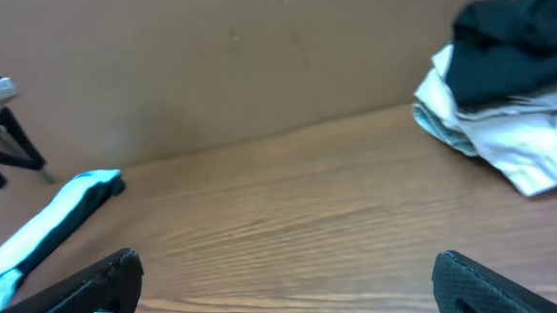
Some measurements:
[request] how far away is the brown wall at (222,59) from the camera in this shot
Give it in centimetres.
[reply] It's roughly 57.5 centimetres from the lens.
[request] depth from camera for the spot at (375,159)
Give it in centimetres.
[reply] Approximately 47.1 centimetres.
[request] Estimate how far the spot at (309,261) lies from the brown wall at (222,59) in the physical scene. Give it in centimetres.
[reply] Approximately 39.4 centimetres.
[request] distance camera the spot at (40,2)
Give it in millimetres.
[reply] It's about 558 millimetres away.
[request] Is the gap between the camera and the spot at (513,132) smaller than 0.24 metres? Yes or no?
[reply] No
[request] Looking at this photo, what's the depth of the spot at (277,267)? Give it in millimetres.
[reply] About 376 millimetres from the camera.
